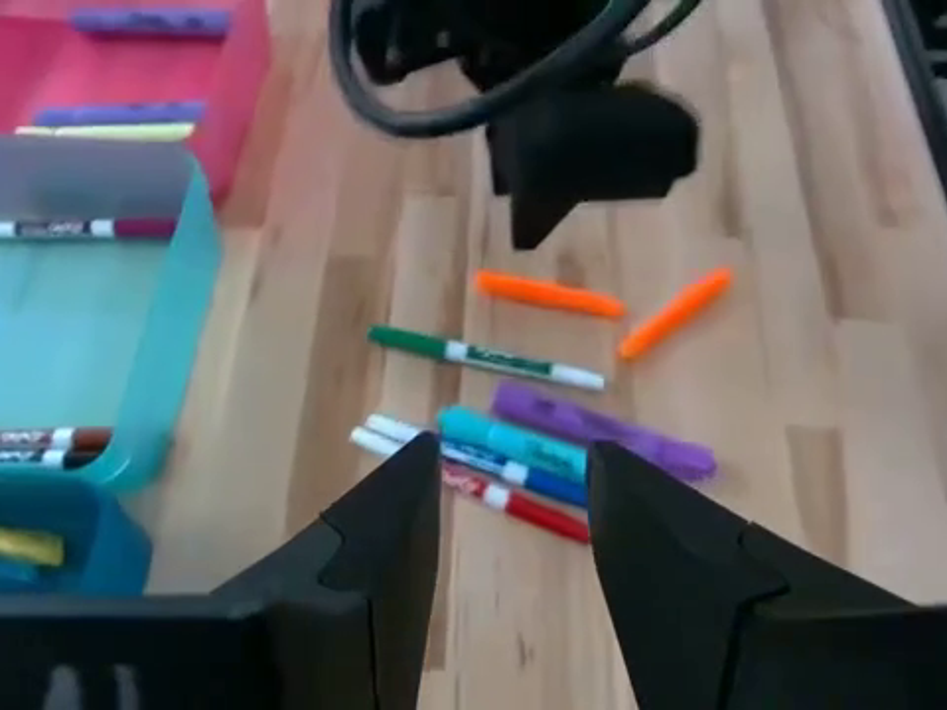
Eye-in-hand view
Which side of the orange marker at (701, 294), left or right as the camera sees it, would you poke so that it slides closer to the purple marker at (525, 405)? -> right
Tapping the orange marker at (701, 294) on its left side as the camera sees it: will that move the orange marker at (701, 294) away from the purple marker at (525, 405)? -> yes
